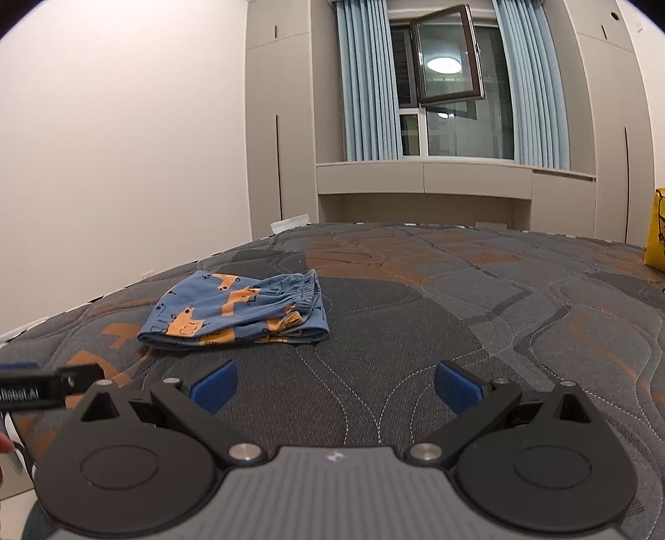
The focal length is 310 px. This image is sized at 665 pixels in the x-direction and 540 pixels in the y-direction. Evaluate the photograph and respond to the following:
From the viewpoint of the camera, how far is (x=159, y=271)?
151.1cm

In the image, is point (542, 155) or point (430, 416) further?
point (542, 155)

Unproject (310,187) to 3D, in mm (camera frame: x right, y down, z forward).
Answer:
(-181, -674, 1953)

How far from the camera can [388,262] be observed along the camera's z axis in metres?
0.707

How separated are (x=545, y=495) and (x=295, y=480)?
0.162ft

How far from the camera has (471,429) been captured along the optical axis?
0.214ft

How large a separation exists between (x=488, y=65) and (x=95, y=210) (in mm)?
3085

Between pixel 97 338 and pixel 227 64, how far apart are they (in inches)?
84.75

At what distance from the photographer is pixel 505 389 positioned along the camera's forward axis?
8.2 cm

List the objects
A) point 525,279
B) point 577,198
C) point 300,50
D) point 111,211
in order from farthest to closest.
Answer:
1. point 300,50
2. point 577,198
3. point 111,211
4. point 525,279

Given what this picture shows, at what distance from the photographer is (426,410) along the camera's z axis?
239mm

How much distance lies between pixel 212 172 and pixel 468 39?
2026 mm

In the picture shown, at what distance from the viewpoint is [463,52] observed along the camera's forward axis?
1.864 meters

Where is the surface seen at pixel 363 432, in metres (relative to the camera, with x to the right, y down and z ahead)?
(0.020, 0.107, 0.218)

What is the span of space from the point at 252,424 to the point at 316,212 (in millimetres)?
1875

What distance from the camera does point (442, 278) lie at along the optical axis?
578 mm

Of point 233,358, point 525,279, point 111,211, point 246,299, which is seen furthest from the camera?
point 111,211

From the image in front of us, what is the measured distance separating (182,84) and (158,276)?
146.3 centimetres

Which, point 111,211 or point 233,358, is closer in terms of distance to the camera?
point 233,358

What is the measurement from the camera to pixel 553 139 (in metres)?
1.637

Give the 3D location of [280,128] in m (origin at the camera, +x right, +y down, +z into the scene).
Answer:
(-0.392, -1.100, 1.889)

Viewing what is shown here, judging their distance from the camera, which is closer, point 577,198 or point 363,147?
point 577,198

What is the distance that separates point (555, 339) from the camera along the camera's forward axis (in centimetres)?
31.6
